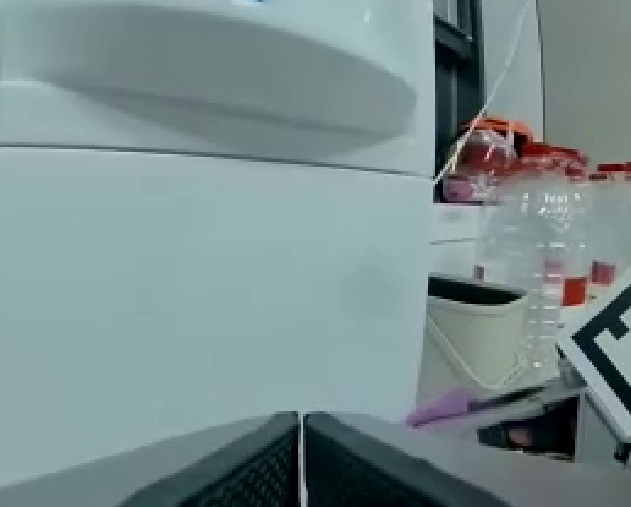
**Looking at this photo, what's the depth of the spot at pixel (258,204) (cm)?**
About 17.2cm from the camera.

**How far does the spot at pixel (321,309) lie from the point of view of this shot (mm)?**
About 207mm.

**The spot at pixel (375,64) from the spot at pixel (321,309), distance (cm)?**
That's roughly 13.3cm.

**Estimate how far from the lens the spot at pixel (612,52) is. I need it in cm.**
It's about 95.5cm away.

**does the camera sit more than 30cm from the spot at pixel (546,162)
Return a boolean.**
true

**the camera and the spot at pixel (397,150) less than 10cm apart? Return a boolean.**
false

